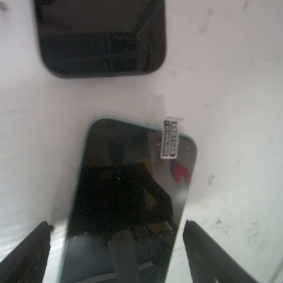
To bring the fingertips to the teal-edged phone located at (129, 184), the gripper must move 0.7 centimetres to the right, 1.7 centimetres up and 1.6 centimetres forward.
